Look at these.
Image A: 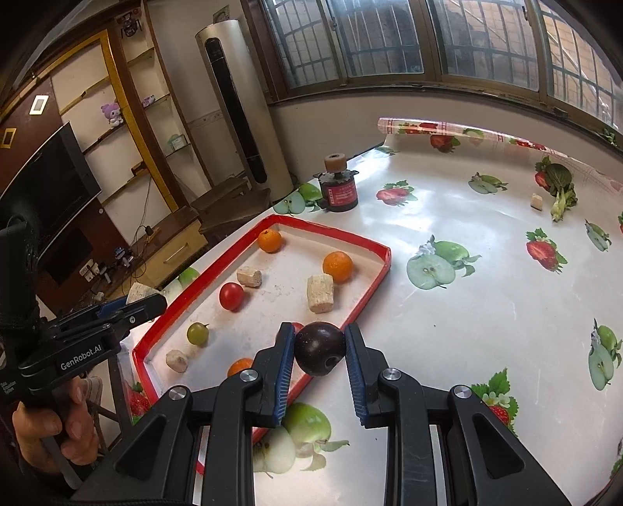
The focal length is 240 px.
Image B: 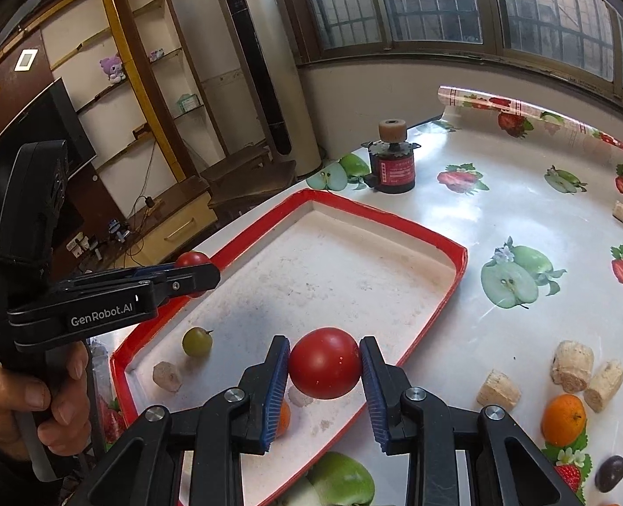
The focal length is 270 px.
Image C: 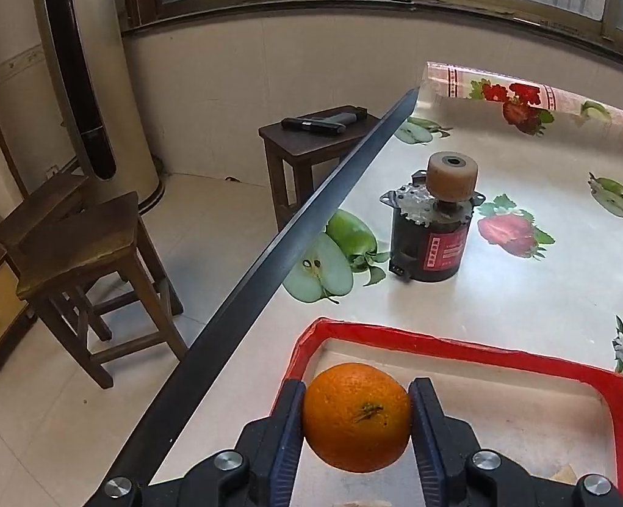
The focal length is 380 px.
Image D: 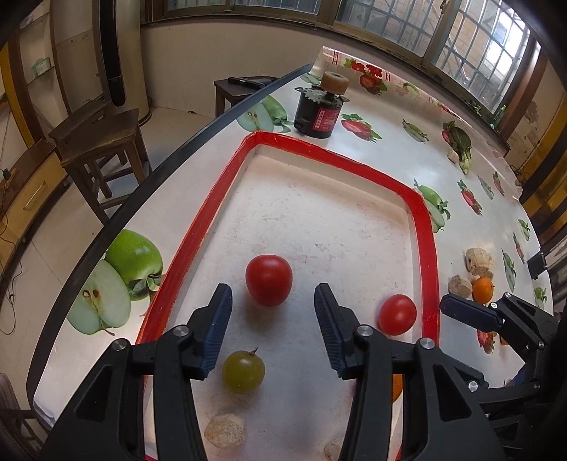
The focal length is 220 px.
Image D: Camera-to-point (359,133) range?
12.1 inches.
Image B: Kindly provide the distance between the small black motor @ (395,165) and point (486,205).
4.8 inches.
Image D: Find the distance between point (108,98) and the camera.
41.8 inches.
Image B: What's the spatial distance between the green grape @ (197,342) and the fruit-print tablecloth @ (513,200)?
15.1 inches.
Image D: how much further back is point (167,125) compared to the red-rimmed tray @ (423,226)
49.3 inches.
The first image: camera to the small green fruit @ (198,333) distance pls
9.6 inches.
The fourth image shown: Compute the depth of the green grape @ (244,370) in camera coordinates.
4.1 inches.
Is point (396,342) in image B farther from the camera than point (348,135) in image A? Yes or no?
No.
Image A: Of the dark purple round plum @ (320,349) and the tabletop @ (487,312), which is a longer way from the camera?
The tabletop.
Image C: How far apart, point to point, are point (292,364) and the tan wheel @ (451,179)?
5.7 inches.
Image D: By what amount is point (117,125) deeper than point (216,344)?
23.3 inches.
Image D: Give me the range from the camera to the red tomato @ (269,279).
5.2 inches.
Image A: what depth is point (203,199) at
56.2 inches.
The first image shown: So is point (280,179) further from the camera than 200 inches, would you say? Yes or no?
No.
